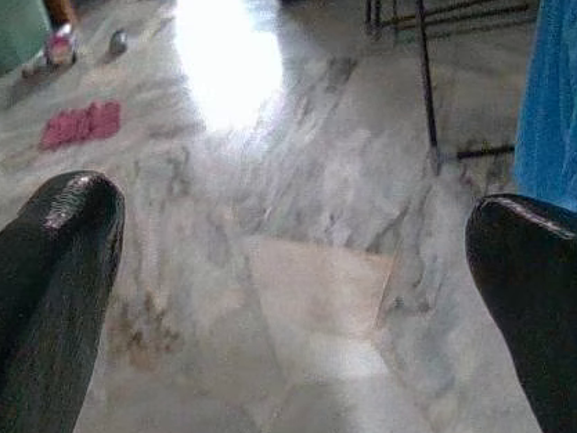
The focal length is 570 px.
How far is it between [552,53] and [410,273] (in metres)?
0.466

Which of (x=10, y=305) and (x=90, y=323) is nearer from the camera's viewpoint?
(x=10, y=305)

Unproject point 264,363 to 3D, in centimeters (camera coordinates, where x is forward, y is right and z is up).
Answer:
(98.3, -4.2, -25.4)

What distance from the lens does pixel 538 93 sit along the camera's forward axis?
2.876 feet

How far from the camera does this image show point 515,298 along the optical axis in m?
0.091

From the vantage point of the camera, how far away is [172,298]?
3.690ft

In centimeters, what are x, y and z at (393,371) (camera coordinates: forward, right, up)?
(94.1, 17.1, -25.4)

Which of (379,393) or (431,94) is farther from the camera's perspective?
(431,94)

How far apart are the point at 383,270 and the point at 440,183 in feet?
0.946

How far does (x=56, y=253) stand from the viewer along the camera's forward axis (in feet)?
0.232

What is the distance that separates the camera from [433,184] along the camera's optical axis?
1.263 m

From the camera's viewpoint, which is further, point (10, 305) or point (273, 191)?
point (273, 191)

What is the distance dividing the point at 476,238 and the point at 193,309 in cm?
103.4

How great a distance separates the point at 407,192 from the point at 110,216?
47.40 inches

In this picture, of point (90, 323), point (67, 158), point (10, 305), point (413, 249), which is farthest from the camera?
point (67, 158)

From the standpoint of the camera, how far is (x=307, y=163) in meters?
1.386

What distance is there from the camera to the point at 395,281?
3.535 ft

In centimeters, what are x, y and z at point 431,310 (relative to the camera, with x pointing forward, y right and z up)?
(101.7, 25.2, -16.7)

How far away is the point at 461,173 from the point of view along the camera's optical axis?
1276 millimetres

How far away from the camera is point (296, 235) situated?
1206 mm

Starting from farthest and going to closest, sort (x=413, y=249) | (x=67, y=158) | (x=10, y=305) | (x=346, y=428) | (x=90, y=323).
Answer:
(x=67, y=158) > (x=413, y=249) > (x=346, y=428) > (x=90, y=323) > (x=10, y=305)

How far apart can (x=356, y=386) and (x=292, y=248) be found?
1.119ft

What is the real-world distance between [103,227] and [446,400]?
897 millimetres
